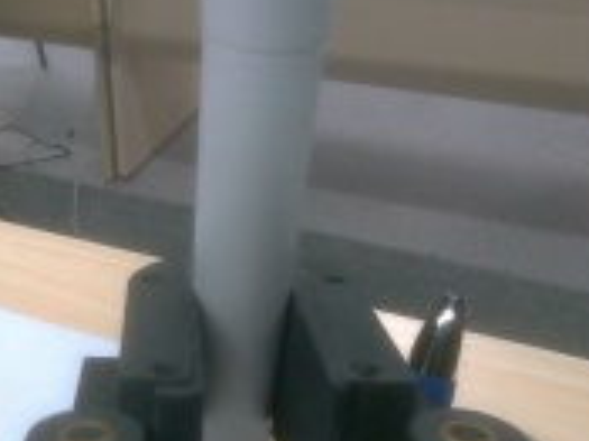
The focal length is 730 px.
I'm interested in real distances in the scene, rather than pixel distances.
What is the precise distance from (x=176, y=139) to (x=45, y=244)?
5.321 feet

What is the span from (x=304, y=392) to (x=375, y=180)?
187.3 centimetres

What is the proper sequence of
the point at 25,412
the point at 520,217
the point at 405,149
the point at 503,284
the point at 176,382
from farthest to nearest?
the point at 405,149, the point at 520,217, the point at 503,284, the point at 25,412, the point at 176,382

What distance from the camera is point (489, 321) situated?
1.496 m

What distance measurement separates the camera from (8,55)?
2.518m

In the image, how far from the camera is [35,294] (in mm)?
392

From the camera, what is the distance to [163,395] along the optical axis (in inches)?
2.77

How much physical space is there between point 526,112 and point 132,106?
123.2cm

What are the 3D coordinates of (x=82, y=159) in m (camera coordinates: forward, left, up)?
(1.914, 0.568, 0.163)

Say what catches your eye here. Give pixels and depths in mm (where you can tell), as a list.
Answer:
- dark pen [435,338]: 151 mm
- marker [257,203]

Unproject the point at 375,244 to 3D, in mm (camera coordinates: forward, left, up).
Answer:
(1701, -174, -56)

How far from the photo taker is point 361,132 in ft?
7.152

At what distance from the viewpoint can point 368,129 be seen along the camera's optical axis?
7.209ft

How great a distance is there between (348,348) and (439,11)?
4.870 feet

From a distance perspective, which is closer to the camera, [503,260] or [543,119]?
[503,260]

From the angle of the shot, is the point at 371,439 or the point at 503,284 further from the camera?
the point at 503,284

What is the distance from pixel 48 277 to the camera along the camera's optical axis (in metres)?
0.405

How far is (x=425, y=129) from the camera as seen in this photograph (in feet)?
7.280
